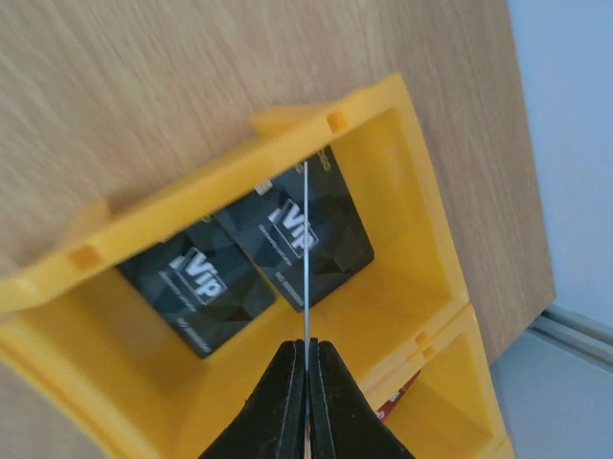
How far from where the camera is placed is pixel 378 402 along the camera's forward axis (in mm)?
172

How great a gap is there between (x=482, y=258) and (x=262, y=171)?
25.6cm

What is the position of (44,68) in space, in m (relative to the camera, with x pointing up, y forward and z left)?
(0.064, 0.150, 0.105)

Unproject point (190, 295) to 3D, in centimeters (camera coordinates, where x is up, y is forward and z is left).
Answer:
(-3.6, 19.7, 5.9)

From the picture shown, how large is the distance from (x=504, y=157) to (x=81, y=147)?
291 mm

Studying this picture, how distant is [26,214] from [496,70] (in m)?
0.30

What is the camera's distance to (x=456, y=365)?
0.722 feet

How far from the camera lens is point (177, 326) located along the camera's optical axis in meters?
0.20

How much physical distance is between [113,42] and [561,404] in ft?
1.47

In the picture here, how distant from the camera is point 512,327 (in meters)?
0.36

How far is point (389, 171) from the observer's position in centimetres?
16.6

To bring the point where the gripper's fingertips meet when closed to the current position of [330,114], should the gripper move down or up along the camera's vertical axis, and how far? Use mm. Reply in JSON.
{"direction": "up", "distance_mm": 72}

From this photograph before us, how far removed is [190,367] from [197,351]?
0.033 ft

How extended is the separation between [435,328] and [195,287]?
12.2 cm

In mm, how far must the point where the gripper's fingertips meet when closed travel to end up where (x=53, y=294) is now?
71

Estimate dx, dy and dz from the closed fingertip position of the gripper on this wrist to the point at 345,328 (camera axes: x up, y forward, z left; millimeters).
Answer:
(-19, 100, -21)

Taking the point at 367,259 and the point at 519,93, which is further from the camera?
the point at 519,93

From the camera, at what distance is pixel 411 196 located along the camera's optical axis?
6.41 inches

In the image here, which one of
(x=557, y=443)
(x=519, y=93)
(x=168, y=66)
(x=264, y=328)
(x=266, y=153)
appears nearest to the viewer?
(x=266, y=153)

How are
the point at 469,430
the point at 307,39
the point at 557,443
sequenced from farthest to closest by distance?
the point at 557,443 > the point at 469,430 > the point at 307,39

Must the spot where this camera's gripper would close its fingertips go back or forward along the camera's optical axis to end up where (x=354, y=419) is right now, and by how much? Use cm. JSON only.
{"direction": "back", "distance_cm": 3.7}

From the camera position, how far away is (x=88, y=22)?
15.4 cm

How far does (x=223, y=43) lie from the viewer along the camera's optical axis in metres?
0.18

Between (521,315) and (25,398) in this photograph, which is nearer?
(25,398)

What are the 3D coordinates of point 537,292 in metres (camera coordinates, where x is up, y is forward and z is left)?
(-0.065, 0.369, -0.231)

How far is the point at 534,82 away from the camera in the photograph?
0.28 meters

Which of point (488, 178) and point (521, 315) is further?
point (521, 315)
